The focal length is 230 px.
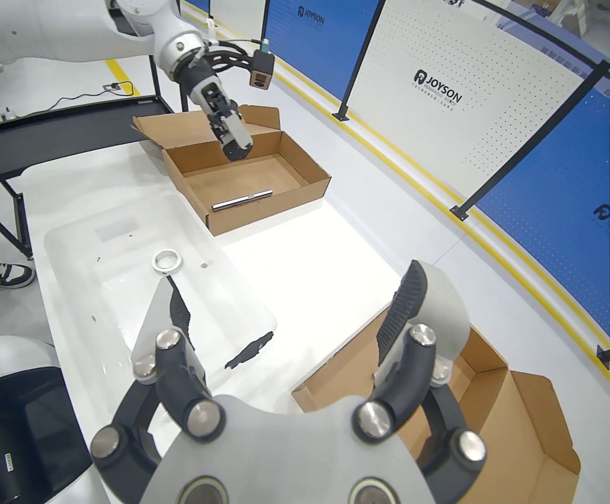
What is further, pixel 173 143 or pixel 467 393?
pixel 173 143

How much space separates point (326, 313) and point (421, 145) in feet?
5.562

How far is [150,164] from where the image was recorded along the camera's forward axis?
524 mm

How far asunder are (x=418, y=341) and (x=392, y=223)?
4.771 feet

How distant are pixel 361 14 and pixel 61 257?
215.8 cm

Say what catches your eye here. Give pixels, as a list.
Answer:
- rod [241, 198]
- ring [167, 262]

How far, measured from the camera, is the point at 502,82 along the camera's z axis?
1.143 meters

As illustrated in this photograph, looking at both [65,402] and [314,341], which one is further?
[65,402]

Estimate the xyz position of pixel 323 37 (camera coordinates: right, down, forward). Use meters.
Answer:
(0.189, -1.698, 1.724)

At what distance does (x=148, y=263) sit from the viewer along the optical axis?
392 mm

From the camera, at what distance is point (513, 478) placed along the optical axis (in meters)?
0.299

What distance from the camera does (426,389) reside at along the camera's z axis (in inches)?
2.65

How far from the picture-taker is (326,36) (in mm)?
1707

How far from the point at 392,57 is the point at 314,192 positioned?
1.618 meters

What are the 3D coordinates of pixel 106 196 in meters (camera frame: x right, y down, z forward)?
(-0.390, -0.108, 0.447)

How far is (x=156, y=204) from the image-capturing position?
0.388m

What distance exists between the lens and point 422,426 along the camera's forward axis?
0.347 metres

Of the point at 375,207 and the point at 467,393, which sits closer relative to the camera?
the point at 467,393
